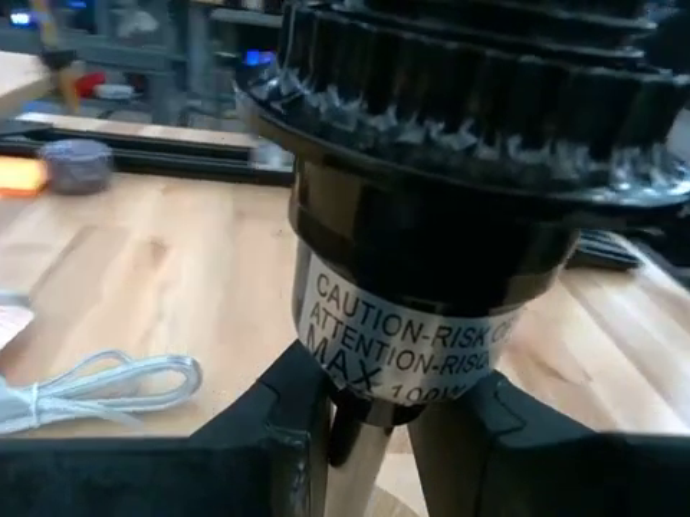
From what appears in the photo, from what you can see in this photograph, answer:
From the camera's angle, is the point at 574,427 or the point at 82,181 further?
the point at 82,181

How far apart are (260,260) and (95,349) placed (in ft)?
0.414

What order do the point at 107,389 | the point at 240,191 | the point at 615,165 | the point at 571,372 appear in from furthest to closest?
1. the point at 240,191
2. the point at 571,372
3. the point at 107,389
4. the point at 615,165

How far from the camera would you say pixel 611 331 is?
0.331 meters

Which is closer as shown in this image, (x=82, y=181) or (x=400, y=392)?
(x=400, y=392)

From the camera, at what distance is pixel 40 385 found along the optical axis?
20.9 cm

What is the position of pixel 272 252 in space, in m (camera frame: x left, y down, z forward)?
(0.054, -0.005, 0.344)

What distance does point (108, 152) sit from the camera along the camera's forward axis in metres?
0.374

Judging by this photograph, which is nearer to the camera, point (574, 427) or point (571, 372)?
point (574, 427)

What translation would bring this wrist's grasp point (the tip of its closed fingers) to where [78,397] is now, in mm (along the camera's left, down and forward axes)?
(129, 43, 98)

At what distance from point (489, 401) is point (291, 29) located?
57mm

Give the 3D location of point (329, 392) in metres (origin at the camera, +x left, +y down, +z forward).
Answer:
(0.003, 0.022, 0.077)

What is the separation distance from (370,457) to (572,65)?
6.8 cm

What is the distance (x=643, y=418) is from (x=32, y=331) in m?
0.344

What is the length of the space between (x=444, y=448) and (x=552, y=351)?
25.8 centimetres

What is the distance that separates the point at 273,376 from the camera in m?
0.075

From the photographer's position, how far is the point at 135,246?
318 millimetres

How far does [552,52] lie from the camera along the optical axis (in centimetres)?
4.8

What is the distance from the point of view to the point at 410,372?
0.219ft

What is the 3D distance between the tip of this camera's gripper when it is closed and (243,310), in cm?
19.1

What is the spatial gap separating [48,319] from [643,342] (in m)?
0.381

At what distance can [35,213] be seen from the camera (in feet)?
1.086

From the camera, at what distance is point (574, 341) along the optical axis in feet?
1.033

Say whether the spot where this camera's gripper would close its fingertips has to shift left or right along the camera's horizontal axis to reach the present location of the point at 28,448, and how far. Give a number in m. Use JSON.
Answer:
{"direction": "left", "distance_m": 0.031}

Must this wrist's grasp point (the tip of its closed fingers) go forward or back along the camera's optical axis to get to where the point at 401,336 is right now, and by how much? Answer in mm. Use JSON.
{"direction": "back", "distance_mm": 46}

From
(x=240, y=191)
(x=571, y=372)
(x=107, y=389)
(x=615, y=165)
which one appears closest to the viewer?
(x=615, y=165)

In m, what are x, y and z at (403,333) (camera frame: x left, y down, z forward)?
(-0.008, 0.010, 0.064)
